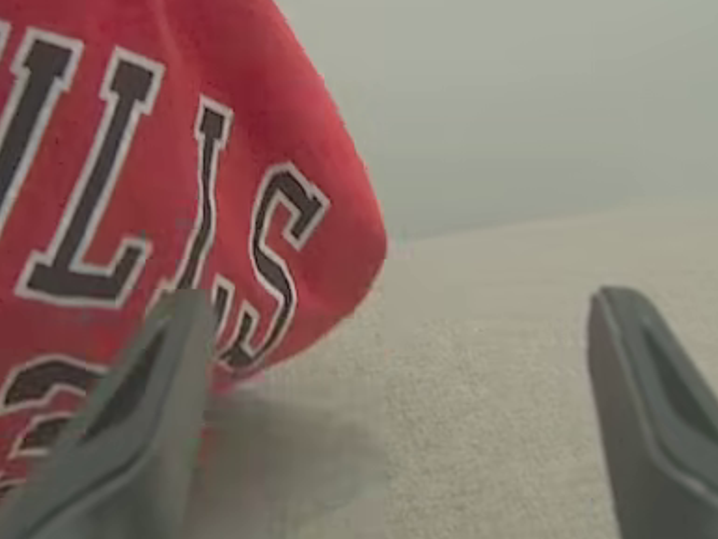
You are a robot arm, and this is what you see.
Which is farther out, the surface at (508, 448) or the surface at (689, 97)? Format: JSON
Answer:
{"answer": "surface at (689, 97)"}
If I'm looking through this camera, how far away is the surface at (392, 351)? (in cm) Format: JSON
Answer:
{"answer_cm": 38.9}
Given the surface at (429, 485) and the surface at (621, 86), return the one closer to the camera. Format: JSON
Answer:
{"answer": "surface at (429, 485)"}
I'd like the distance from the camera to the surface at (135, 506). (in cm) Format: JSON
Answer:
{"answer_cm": 7.9}
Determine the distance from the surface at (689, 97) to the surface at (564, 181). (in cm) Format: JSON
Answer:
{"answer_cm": 12.7}
